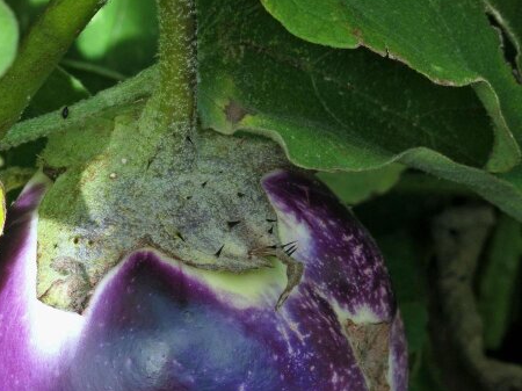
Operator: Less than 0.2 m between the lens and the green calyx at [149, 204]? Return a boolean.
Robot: false
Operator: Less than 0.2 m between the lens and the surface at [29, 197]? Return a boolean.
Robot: false
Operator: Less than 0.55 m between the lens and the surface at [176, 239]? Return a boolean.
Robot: true
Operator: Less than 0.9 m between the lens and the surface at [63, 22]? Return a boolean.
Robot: true
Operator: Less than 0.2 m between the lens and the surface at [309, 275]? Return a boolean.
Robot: false
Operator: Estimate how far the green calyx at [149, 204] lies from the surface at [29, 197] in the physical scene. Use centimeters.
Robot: 3.4 cm
